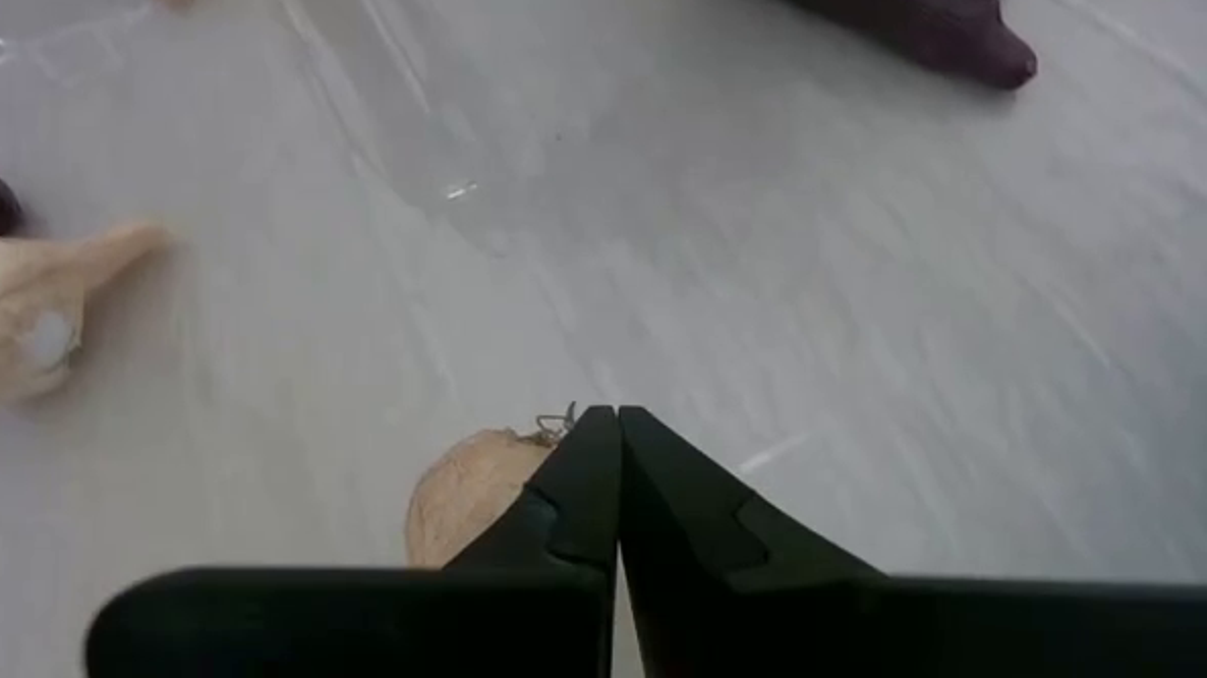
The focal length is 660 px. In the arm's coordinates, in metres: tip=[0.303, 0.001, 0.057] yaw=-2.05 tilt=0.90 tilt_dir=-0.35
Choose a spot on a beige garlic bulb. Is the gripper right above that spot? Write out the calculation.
Beige garlic bulb: pixel (479, 505)
Going straight down, the gripper lands at: (639, 514)
Offset right in the picture ≈ -0.029 m
Offset up in the picture ≈ -0.007 m
Picture right, in the arm's axes = (cos(yaw), sin(yaw)) = (cos(-2.05), sin(-2.05)) = (-0.461, -0.887)
Picture up, in the arm's axes = (-sin(yaw), cos(yaw)) = (0.887, -0.461)
Move = offset right · picture right + offset up · picture up = -0.029 · (-0.461, -0.887) + (-0.007) · (0.887, -0.461) = (0.007, 0.029) m
Target = tip + move = (0.303, 0.001) + (0.007, 0.029) = (0.310, 0.030) m
Length of the move = √(0.007² + 0.029²) = 0.030 m
Lined up (within 0.02 m)? 0.030 ≥ 0.02, so no
